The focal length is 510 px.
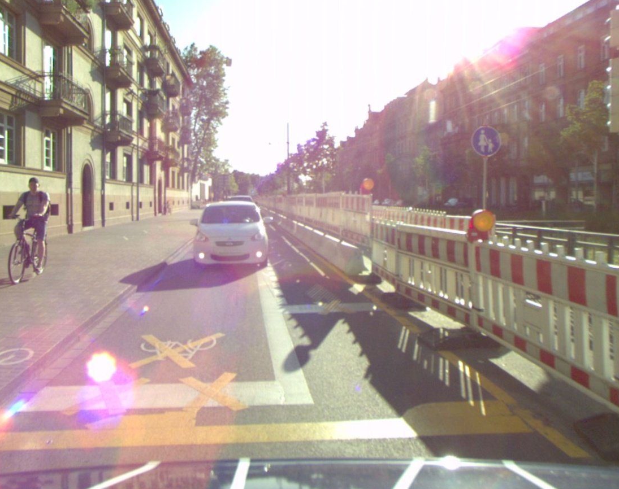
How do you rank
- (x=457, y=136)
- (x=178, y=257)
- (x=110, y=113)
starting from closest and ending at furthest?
(x=178, y=257), (x=110, y=113), (x=457, y=136)

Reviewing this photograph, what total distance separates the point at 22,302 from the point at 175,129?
39588 mm

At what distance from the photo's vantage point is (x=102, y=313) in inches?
279

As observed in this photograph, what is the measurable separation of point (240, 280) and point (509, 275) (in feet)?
21.3

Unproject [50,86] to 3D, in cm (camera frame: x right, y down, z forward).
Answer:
(-956, -575, 1732)

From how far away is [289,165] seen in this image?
50.8m

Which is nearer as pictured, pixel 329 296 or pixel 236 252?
pixel 329 296

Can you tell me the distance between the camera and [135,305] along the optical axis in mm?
8061

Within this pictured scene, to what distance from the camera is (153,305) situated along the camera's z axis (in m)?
8.07

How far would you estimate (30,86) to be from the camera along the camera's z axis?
15.2 metres

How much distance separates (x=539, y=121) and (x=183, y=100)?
35.8 m

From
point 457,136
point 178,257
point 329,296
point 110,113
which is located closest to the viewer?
point 329,296

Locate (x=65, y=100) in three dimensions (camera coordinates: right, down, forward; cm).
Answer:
(-946, -550, 1834)

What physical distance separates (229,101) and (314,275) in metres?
60.1

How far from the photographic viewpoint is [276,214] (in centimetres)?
3204

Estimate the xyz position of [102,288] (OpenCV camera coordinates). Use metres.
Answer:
(-3.70, 0.79, 8.73)

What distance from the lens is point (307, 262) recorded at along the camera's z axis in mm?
12562

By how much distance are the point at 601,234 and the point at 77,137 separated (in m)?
20.4

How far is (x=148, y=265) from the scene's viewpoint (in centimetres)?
1197

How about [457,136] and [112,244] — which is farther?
[457,136]

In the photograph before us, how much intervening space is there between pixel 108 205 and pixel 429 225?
17953mm

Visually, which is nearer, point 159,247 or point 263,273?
point 263,273

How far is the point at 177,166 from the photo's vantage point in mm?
44894
